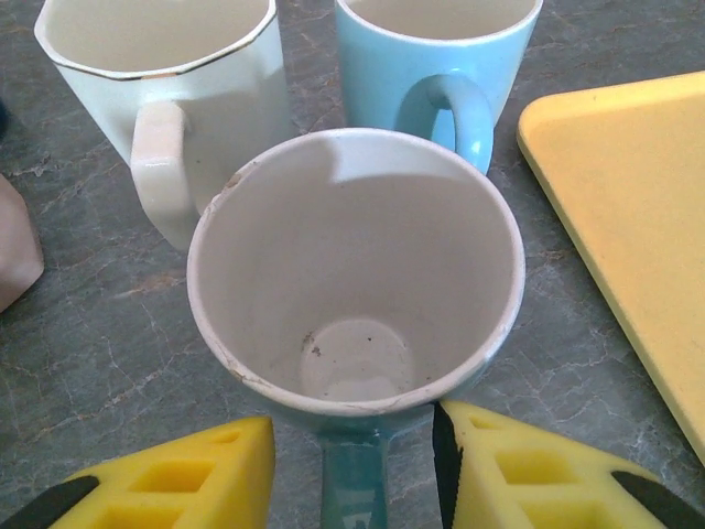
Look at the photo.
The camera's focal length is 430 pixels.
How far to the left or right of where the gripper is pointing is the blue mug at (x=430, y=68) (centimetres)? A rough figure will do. 3 centimetres to the right
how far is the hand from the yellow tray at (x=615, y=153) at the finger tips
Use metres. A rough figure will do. 0.25 metres
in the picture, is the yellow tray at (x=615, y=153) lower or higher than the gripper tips higher
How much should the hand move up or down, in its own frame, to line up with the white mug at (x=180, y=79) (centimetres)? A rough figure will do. 7 centimetres up
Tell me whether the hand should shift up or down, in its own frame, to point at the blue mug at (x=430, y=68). up
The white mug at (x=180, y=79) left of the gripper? yes
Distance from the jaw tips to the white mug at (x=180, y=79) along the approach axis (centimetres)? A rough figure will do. 8 centimetres
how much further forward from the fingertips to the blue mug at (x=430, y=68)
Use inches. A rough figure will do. 4 inches
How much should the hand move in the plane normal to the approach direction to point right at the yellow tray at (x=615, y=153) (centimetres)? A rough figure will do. 16 centimetres to the right, 2 centimetres up
